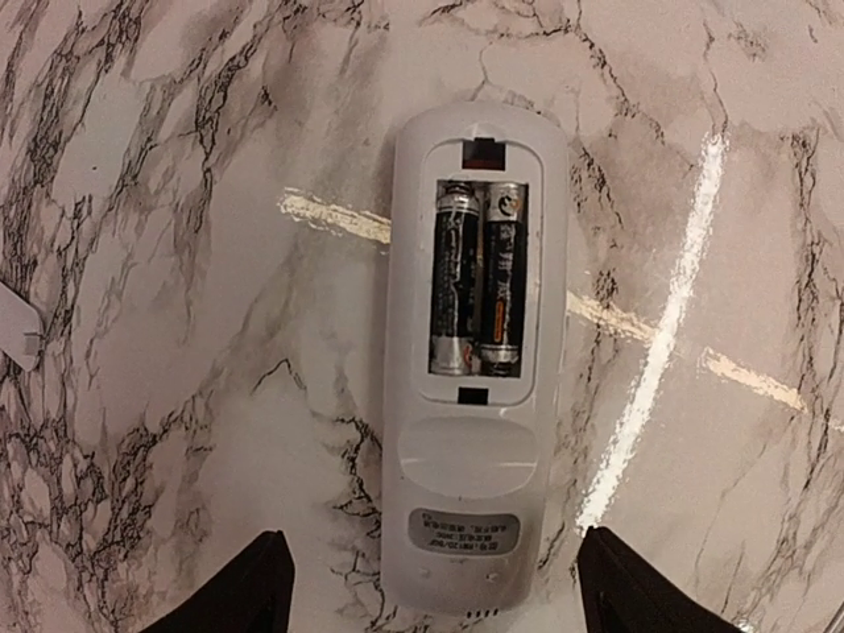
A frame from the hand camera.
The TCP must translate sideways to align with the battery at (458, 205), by five millimetres right.
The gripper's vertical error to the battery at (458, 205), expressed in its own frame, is seventy-one millimetres up.
